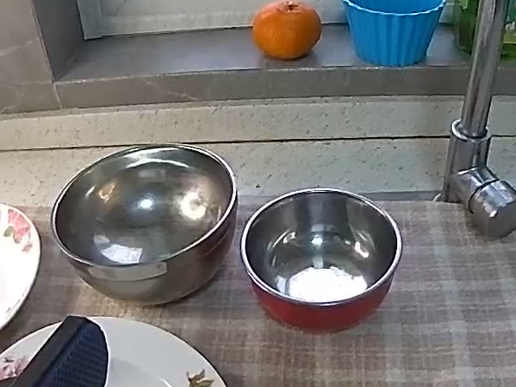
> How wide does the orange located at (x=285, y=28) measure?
75 mm
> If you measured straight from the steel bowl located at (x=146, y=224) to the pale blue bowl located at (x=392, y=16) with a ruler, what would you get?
307 mm
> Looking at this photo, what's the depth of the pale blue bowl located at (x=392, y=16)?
519 mm
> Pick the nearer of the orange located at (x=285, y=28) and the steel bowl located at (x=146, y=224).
the steel bowl
